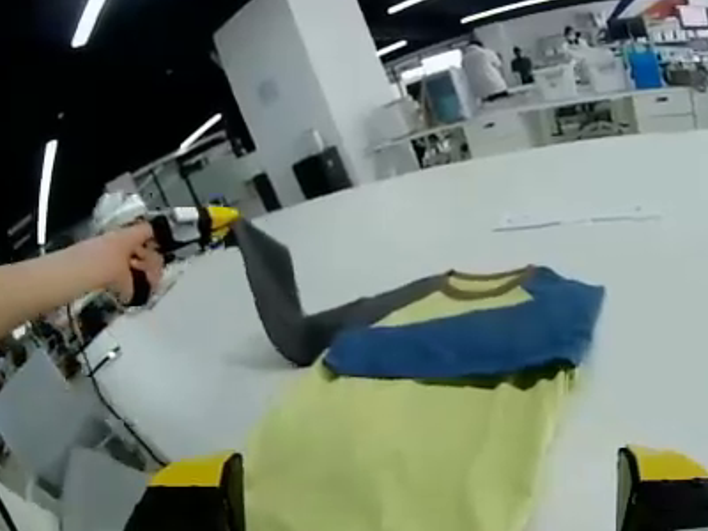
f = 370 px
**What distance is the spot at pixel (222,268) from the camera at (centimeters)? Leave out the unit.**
126.0

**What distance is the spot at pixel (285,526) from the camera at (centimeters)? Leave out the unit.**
26.8

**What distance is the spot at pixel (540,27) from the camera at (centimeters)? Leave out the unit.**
515.6

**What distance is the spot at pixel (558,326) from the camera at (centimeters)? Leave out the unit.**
33.6

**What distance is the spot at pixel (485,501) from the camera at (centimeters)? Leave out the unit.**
20.9

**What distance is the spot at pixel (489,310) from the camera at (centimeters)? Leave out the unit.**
42.2

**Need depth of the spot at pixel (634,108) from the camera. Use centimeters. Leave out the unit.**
165.2

